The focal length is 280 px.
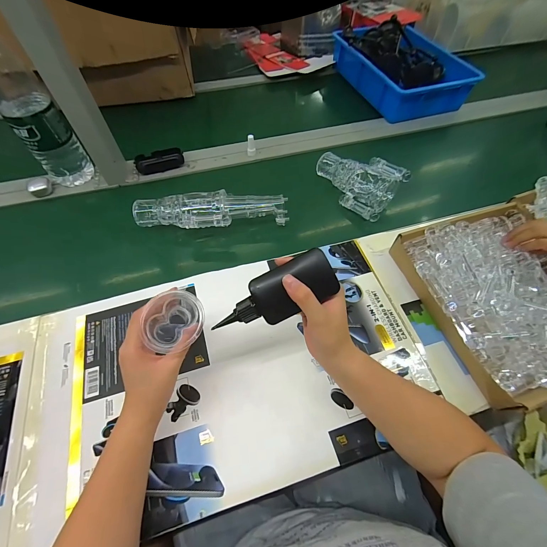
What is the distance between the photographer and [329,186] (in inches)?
26.25

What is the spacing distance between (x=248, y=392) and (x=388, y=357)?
0.227 m

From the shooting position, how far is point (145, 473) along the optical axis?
0.317 metres

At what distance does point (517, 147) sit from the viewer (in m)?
0.893

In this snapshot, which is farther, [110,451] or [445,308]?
[445,308]

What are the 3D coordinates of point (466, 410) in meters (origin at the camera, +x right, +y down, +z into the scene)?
(0.279, 0.197, 0.399)

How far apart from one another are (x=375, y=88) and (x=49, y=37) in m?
0.748

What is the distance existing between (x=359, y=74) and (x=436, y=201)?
927 mm

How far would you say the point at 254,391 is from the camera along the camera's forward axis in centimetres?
40.6

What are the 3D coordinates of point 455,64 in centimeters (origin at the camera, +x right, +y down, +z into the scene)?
(52.9, -60.8, 80.4)

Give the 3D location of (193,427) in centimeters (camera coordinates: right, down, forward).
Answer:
(-11.0, 21.3, 38.2)

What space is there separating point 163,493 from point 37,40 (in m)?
0.657

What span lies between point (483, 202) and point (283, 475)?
1280 millimetres

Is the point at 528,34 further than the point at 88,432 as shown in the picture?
Yes

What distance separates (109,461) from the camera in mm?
293

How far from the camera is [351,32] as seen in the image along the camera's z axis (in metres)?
0.867

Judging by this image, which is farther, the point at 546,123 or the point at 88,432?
the point at 546,123

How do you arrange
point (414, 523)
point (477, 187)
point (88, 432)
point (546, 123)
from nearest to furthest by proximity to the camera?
point (88, 432), point (414, 523), point (546, 123), point (477, 187)

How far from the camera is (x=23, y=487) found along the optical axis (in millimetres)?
346

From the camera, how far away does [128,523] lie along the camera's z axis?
289 millimetres

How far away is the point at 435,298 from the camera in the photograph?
43.7cm

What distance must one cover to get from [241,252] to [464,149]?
115.8cm

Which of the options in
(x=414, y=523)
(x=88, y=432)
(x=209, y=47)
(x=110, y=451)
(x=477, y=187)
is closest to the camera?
(x=110, y=451)
